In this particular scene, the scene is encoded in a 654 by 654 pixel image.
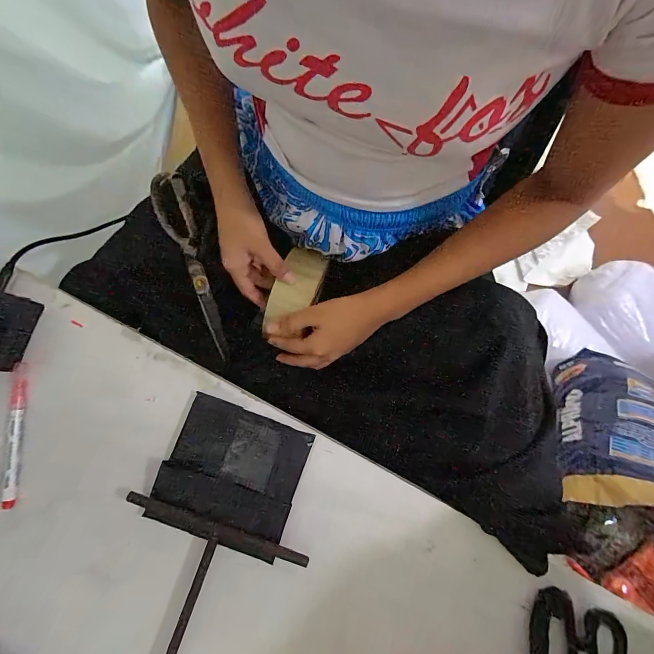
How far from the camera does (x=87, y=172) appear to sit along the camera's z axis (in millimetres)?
624

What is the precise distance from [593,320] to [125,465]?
1.333 meters

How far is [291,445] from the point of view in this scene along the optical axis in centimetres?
35.2

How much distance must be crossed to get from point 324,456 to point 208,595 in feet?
0.540

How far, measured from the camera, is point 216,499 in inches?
13.09

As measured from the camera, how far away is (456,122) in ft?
0.666

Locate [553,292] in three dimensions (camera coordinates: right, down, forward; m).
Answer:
(0.800, -0.123, 1.216)

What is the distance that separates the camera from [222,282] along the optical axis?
45.2 centimetres

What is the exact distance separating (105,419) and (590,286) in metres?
1.404

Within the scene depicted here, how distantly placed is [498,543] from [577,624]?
0.097 meters

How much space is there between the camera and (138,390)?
0.361 m

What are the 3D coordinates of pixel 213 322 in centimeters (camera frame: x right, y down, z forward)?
(-15.4, -0.7, 46.5)

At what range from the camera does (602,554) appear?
2.048 ft

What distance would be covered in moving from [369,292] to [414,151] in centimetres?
16.0

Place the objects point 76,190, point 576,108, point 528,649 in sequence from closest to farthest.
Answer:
1. point 576,108
2. point 528,649
3. point 76,190

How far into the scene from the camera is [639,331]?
3.568 ft

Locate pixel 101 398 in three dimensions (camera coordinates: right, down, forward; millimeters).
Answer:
(-237, 75, 364)

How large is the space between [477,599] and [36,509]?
0.442 metres

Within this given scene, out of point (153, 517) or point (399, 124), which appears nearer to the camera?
point (399, 124)

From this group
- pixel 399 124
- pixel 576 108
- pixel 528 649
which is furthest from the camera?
pixel 528 649

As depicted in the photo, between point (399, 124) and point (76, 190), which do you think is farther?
point (76, 190)

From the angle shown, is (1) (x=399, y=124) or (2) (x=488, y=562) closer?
(1) (x=399, y=124)

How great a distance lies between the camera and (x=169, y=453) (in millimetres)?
351
